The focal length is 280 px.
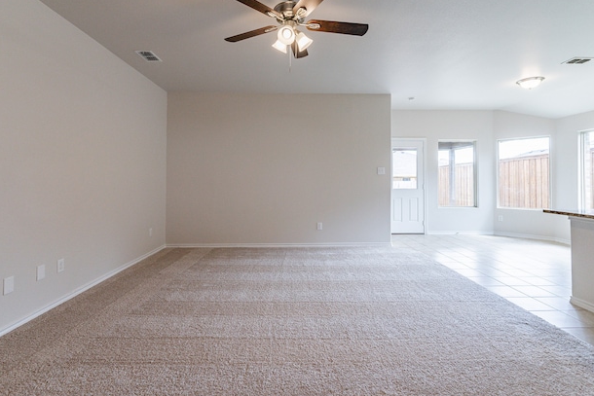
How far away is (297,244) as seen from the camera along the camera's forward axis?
15.9 ft

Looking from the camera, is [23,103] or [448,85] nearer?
[23,103]

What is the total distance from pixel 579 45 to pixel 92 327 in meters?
5.44

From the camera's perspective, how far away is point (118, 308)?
2406 millimetres

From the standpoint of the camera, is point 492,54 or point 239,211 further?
point 239,211

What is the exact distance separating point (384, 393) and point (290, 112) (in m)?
4.19

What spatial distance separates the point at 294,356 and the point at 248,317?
2.06ft

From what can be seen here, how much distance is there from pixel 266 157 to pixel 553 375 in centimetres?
410

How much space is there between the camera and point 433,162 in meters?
6.17

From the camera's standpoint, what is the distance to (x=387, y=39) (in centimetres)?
301

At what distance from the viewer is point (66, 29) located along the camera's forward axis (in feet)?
8.49

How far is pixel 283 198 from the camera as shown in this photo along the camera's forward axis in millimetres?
4825

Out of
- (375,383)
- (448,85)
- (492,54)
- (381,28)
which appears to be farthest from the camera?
(448,85)

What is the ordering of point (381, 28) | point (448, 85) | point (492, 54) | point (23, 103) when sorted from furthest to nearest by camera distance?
point (448, 85), point (492, 54), point (381, 28), point (23, 103)

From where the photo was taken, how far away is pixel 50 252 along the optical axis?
2422 mm

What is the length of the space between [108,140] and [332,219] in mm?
3396

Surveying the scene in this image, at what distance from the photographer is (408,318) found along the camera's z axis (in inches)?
89.3

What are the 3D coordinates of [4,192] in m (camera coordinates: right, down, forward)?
(-2.12, -0.04, 2.01)

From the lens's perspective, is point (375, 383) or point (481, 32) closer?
point (375, 383)

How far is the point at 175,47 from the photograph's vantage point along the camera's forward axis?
3.11m

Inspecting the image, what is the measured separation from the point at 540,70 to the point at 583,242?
8.70 feet

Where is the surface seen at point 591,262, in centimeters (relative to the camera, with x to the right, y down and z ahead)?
(248, 54, 243)

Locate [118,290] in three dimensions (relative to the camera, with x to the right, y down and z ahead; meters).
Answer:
(-1.81, 0.93, 2.82)
